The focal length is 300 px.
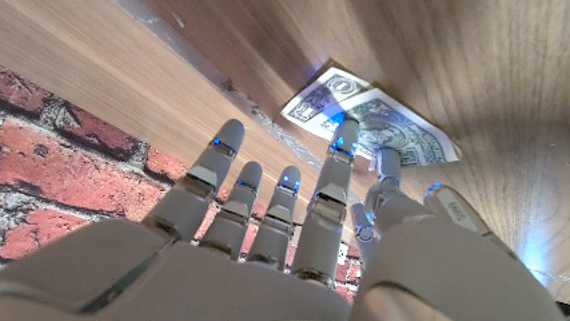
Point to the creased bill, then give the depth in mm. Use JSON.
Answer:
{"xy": [393, 133], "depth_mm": 156}

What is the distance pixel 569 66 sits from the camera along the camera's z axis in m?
0.091

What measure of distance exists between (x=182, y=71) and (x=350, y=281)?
2.414ft

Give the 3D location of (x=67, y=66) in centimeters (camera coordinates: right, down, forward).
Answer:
(-16.7, -6.6, 24.6)

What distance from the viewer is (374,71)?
126mm

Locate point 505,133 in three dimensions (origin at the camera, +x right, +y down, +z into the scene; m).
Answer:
(0.098, -0.011, 0.129)

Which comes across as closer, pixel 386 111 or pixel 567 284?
pixel 386 111

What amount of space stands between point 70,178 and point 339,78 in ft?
1.111

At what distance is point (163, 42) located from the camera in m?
0.165

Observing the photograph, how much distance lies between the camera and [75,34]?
0.633 feet

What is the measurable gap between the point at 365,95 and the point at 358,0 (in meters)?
0.046

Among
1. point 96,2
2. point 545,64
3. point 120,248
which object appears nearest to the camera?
point 120,248

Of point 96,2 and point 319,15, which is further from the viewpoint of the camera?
point 96,2

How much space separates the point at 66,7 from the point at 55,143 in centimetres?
22.0

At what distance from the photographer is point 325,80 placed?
142 mm

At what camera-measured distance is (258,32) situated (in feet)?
0.431

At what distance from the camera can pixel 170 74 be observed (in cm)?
19.5

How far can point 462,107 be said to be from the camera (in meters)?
0.125
